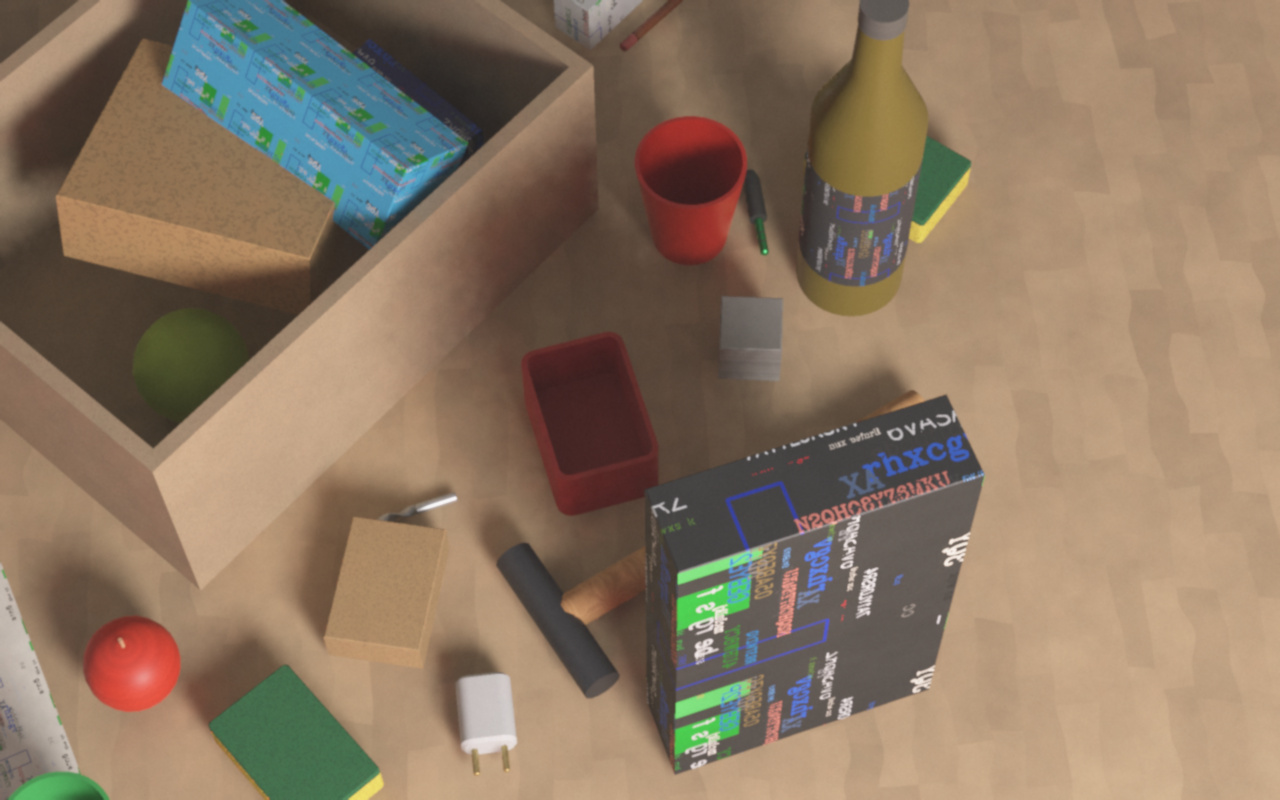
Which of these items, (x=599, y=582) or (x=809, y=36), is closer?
(x=599, y=582)

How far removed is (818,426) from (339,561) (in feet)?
1.112

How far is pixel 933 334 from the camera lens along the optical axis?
5.424 feet

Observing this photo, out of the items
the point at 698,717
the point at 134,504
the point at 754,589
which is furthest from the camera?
the point at 134,504

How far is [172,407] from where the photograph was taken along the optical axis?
1571mm

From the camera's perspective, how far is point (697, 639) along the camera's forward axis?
1316mm

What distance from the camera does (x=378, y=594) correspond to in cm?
152.5

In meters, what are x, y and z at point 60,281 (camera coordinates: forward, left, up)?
(1.676, 0.413, 0.084)

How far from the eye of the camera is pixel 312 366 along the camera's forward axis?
1496 millimetres

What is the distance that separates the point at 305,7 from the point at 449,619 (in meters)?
0.520

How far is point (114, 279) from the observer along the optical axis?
167.7 centimetres

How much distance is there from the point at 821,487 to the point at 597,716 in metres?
0.328

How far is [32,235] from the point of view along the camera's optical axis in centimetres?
168.7

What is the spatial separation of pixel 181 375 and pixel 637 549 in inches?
12.75

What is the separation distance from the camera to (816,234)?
1.593 meters

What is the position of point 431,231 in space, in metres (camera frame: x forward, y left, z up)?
(1.516, 0.134, 0.109)

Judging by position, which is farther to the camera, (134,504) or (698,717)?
(134,504)
